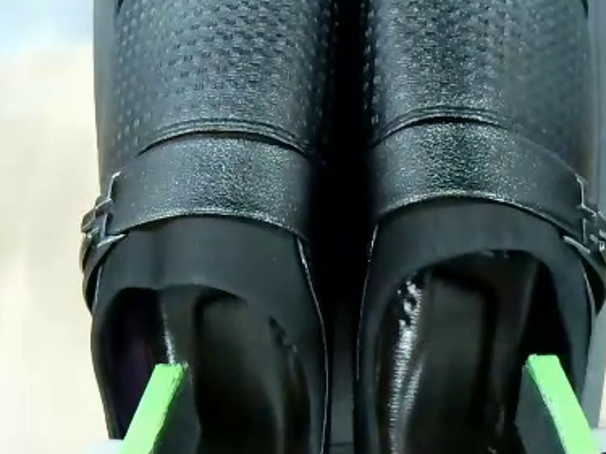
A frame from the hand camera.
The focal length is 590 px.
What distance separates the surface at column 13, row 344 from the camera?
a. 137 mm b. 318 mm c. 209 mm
b.
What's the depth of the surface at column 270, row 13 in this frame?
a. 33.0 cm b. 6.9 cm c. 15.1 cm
c.
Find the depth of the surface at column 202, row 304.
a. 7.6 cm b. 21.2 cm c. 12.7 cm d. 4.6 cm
c.
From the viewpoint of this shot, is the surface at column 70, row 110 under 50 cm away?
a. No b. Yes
b.
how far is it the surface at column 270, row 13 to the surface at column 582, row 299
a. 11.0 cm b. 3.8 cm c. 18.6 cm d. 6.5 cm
a.
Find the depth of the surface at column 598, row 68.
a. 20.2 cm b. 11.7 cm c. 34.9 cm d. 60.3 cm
a.
